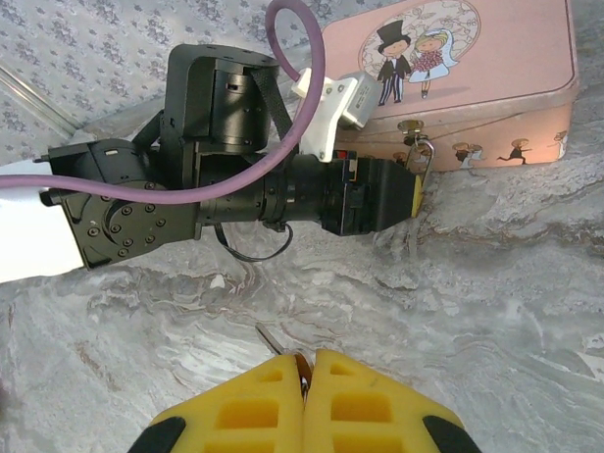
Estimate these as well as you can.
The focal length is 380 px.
For this image, determine the depth of the surface at (x=413, y=258). The depth is 355 mm.
Camera-to-thin silvery key at (x=270, y=339) range? About 374 mm.
Could you estimate how far the surface at (x=276, y=390) is from the camera? About 73 mm from the camera.
Say which is more distant from the camera: the surface at (x=544, y=189) or the surface at (x=104, y=228). The surface at (x=544, y=189), I'd say.
If I'm looking through this camera, how far away is the surface at (x=312, y=326)? 366 mm.
Tell me how far into the scene the surface at (x=188, y=61) sits, measured from the camera. 197 mm or so.
